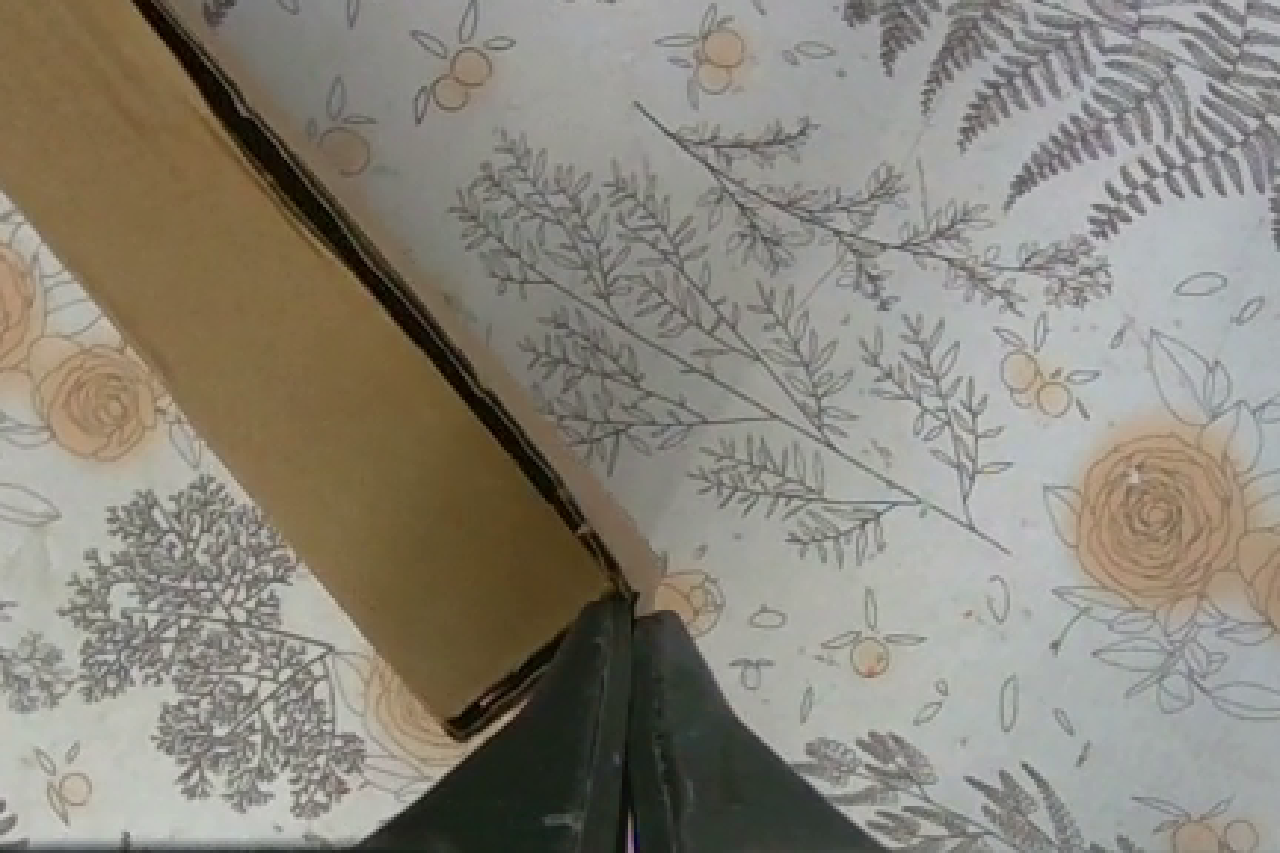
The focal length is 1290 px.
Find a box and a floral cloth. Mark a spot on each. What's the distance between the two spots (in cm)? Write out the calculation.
Box: at (457, 534), depth ≈ 17.0 cm
Floral cloth: at (1130, 185), depth ≈ 31.0 cm
Gap across the image ≈ 16.4 cm
Depth gap = 31.0 - 17.0 = 14.0 cm
Total distance = sqrt(gap across the image^2 + depth gap^2) = sqrt(16.4^2 + 14.0^2) = 21.6 cm
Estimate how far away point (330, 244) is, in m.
0.17
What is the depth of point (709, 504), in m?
0.30
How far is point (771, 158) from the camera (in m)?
0.31
